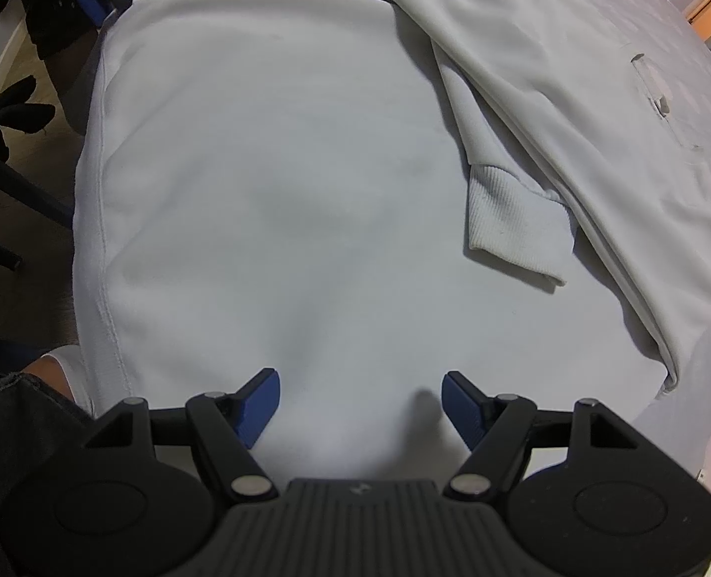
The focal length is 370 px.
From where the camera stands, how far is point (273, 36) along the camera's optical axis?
191 millimetres

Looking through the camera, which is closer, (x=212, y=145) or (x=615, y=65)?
(x=212, y=145)

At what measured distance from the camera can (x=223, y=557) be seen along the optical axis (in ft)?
0.124

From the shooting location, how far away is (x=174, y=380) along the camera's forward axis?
0.138m

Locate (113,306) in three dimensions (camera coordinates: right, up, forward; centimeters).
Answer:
(-10.8, -0.8, 14.2)

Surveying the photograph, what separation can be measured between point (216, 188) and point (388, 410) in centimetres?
12.5

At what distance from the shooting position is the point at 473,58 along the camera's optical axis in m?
0.192

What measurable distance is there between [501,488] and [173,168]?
0.598 feet

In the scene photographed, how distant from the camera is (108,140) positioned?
6.43 inches

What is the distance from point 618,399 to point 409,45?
0.833ft

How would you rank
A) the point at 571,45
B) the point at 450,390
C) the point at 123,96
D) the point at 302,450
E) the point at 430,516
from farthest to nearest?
the point at 571,45 → the point at 123,96 → the point at 302,450 → the point at 450,390 → the point at 430,516

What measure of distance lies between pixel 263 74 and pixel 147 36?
10.8 cm

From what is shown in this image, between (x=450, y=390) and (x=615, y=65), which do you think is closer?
(x=450, y=390)

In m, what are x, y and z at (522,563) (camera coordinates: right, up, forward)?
(0.022, -0.037, 0.036)

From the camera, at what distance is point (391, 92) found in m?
0.192

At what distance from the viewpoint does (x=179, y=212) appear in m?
0.156

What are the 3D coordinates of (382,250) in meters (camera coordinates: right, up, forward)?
(0.012, 0.017, 0.165)

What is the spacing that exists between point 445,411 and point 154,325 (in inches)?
4.77

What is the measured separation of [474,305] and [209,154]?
0.146m

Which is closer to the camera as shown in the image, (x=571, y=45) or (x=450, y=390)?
(x=450, y=390)

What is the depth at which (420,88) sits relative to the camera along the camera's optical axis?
0.196 m

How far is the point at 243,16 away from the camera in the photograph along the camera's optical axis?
0.194 meters

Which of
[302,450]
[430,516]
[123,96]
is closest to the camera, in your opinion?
[430,516]
